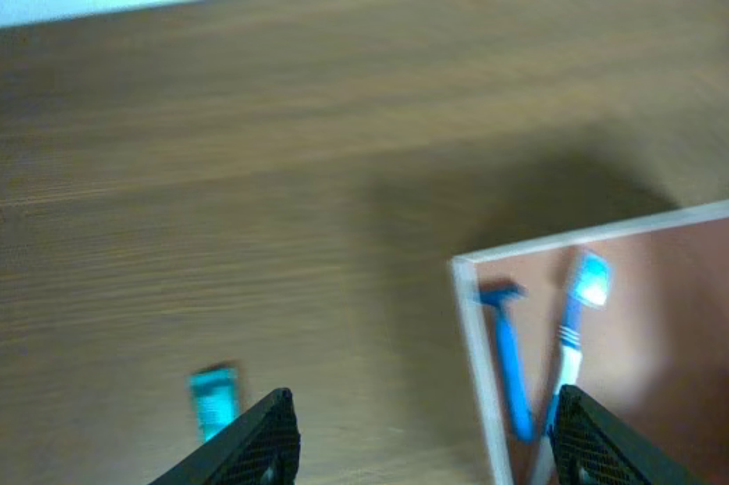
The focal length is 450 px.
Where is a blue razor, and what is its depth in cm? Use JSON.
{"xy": [498, 296], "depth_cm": 34.6}
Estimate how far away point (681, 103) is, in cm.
35.9
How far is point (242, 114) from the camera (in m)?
0.36
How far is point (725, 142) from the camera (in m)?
0.36
